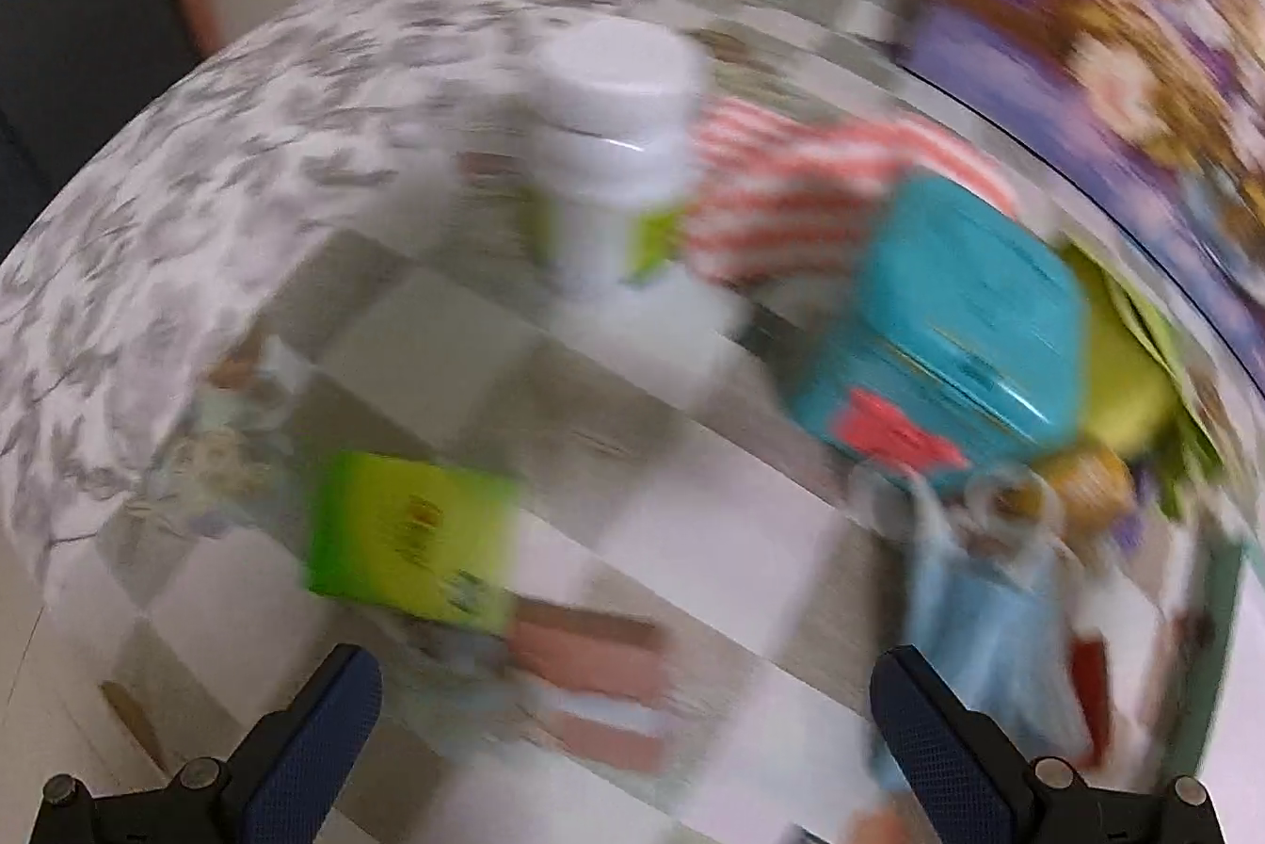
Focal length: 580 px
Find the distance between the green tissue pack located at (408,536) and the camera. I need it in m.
0.160 m.
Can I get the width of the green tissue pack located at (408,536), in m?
0.044 m.
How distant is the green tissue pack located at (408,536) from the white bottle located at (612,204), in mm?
124 mm.
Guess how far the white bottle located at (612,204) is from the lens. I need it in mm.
175 mm.
